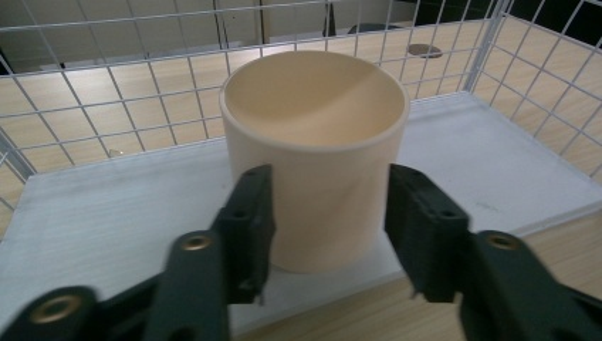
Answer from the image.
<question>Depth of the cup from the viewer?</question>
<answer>4 inches</answer>
